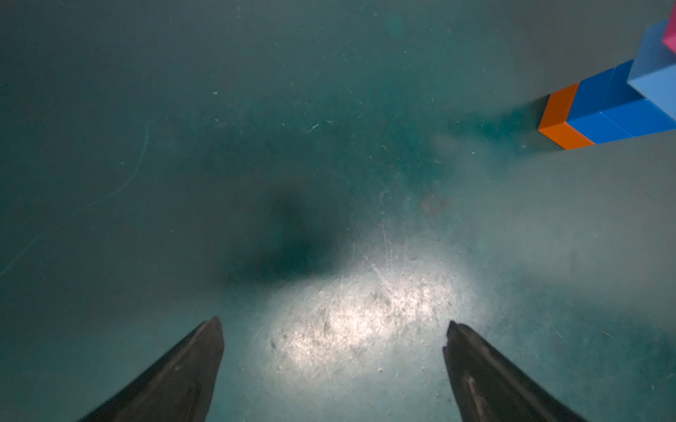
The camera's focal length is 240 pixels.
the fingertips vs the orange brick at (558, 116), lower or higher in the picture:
lower
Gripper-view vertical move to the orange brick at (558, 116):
up
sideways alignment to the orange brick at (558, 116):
right by 15.8 centimetres
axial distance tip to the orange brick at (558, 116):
11.3 centimetres
